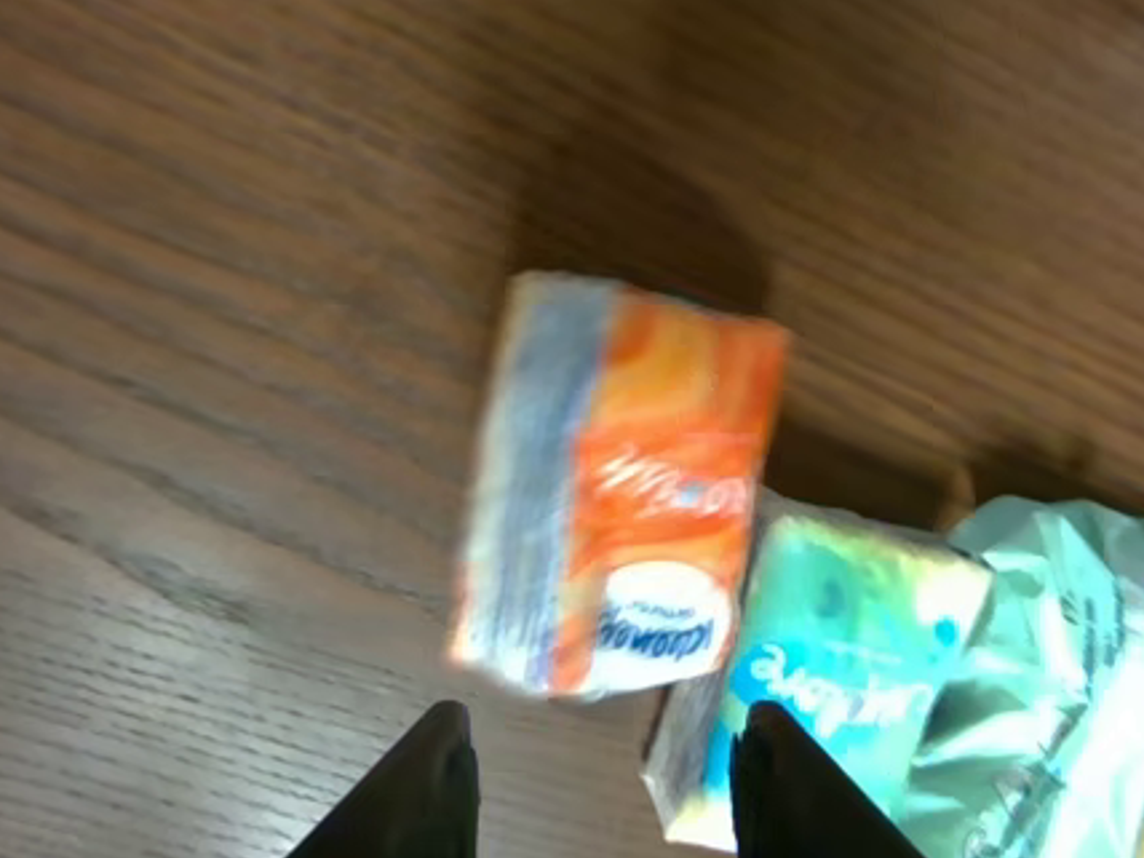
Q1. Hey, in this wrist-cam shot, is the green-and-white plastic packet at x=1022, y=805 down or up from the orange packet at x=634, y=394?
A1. down

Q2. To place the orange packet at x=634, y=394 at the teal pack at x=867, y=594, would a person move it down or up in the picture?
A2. down

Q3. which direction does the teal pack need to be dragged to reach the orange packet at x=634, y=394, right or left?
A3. left

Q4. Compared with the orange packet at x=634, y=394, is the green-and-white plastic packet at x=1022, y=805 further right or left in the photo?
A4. right

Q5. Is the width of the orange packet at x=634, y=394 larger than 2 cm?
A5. yes

